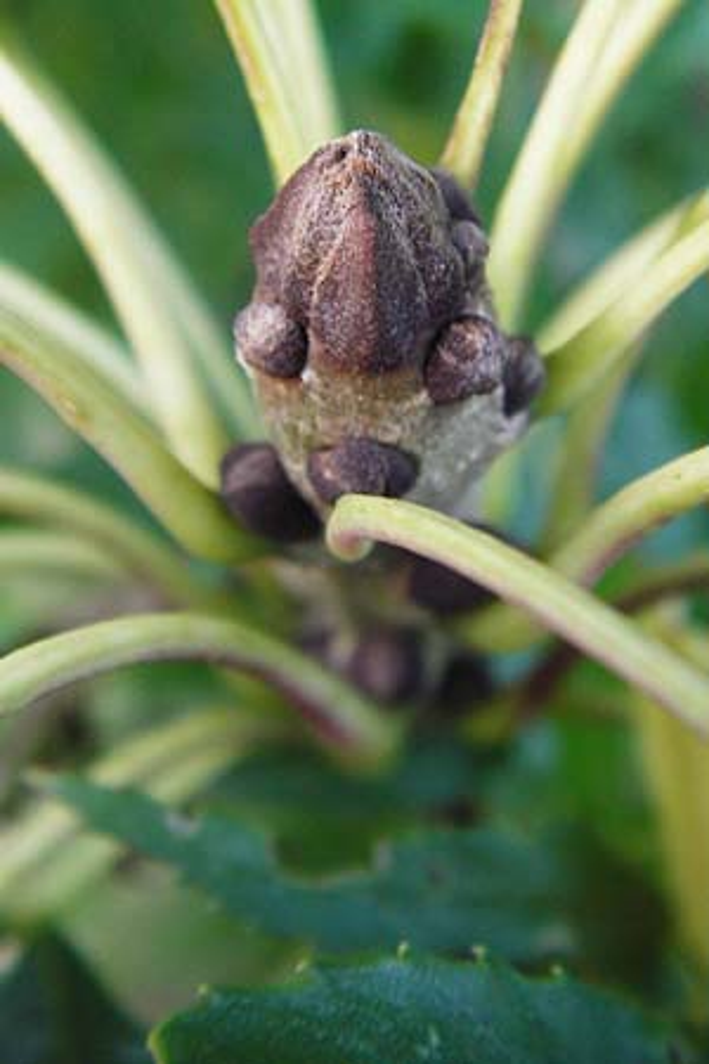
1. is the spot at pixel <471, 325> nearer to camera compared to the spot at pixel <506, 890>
yes
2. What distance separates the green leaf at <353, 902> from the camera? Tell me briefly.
Estimated at 10.7 cm.
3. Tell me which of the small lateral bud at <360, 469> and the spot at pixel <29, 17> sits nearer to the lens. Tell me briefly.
the small lateral bud at <360, 469>
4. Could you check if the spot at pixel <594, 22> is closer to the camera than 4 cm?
no
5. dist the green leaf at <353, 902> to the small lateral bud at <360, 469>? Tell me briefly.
2.4 cm
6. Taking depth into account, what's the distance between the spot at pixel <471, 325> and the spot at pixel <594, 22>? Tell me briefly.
Just about 1.3 cm.
